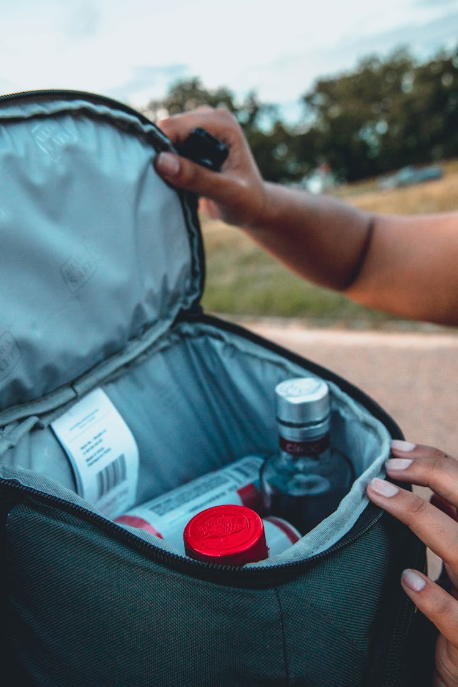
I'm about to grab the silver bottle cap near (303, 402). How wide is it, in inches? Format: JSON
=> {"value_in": 1.4}
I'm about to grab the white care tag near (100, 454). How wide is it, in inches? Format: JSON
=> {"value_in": 2.0}
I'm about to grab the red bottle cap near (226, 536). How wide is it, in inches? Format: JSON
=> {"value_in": 1.9}
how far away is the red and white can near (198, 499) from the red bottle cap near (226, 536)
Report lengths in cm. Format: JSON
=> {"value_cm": 11.7}
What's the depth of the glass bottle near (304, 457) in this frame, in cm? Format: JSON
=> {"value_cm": 58.1}
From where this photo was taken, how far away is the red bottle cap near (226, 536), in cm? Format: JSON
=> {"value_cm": 49.1}
